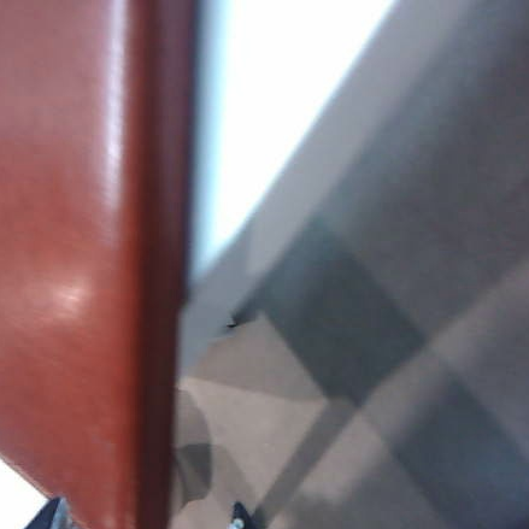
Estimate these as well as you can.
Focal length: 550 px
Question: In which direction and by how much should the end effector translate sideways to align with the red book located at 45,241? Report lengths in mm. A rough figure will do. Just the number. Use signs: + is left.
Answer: +31

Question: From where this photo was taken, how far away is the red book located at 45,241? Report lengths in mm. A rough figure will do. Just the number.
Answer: 141

